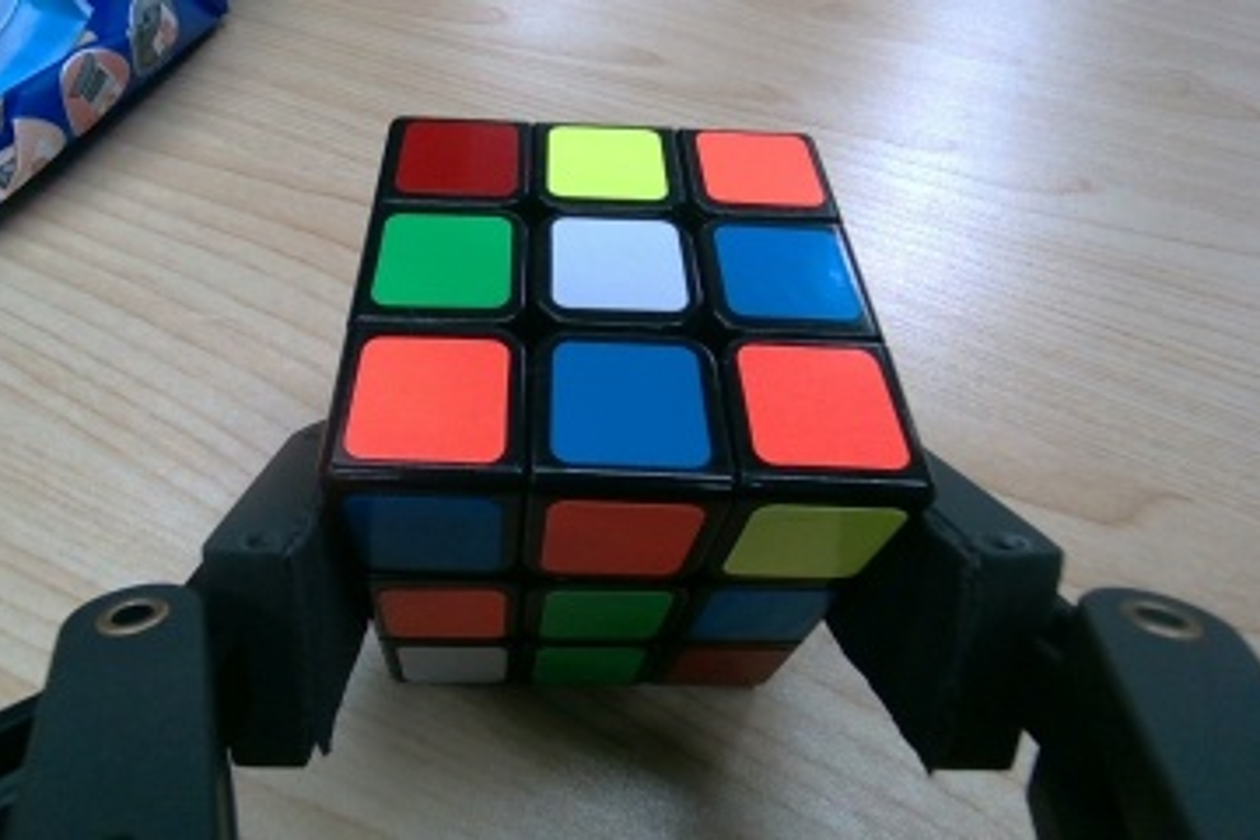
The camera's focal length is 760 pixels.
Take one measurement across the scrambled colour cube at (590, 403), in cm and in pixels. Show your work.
True span ≈ 5.1 cm
Endpoints: (339, 397), (905, 411)
Span in pixels = √((905 − 339)² + (411 − 397)²) = 566 px
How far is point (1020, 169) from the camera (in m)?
0.197
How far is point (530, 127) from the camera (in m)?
0.089
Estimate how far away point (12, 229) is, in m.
0.164
